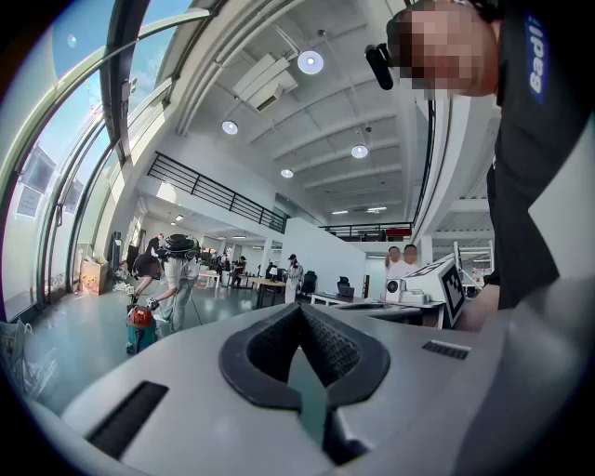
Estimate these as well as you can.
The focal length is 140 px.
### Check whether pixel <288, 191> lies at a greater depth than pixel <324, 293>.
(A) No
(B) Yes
(B)

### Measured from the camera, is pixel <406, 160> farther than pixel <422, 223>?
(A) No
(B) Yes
(B)

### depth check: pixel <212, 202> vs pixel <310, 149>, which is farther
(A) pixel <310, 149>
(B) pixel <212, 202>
(A)

